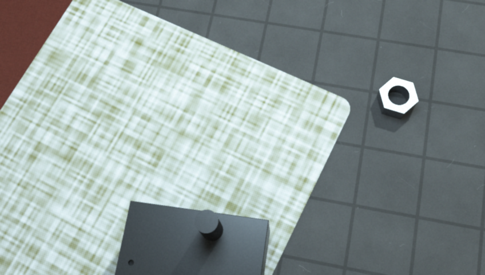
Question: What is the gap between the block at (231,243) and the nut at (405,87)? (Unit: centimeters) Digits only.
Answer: 16

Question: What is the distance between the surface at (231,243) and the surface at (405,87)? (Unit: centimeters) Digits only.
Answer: 22

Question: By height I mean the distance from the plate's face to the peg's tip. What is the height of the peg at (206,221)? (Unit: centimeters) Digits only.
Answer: 4

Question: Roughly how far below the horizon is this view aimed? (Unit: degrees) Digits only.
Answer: 72

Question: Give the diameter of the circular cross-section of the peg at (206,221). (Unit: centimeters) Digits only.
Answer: 2

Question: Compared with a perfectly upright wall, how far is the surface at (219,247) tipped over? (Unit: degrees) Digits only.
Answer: 90

